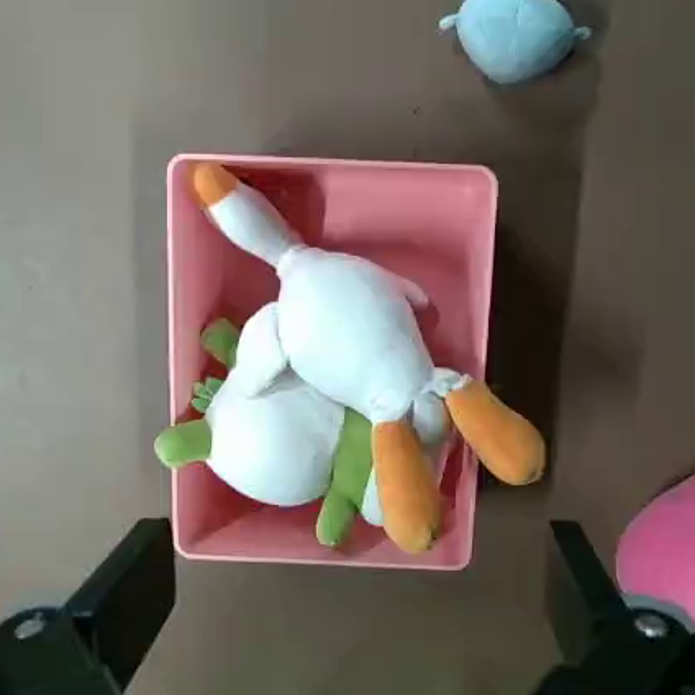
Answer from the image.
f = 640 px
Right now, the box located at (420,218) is 43 centimetres from the gripper tips.
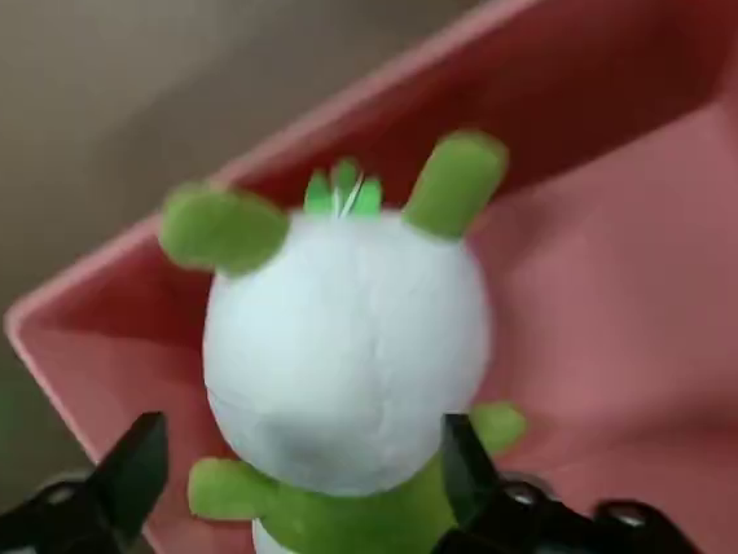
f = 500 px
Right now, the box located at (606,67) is 20 centimetres from the gripper tips.
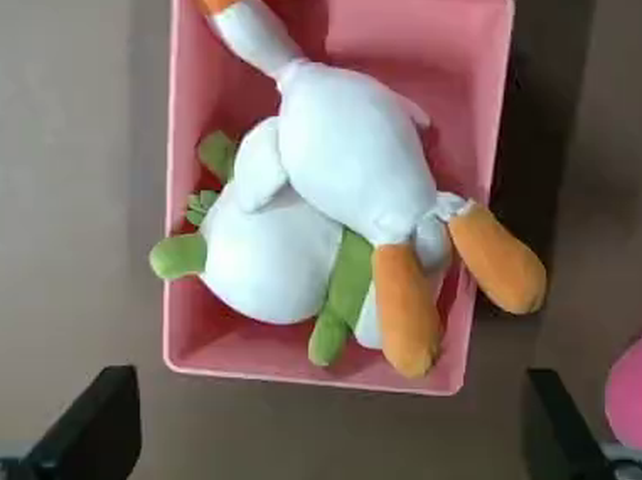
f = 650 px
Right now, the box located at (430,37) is 44 centimetres from the gripper tips.
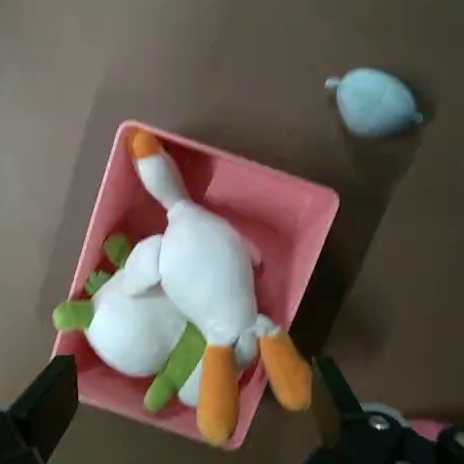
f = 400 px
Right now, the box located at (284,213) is 37 centimetres from the gripper tips.
